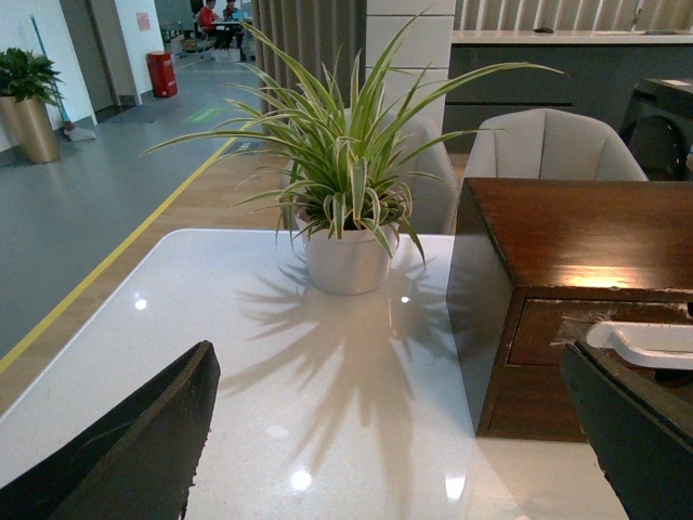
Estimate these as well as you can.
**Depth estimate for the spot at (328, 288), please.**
71.9 cm

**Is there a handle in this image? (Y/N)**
Y

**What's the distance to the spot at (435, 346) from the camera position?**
61.9 cm

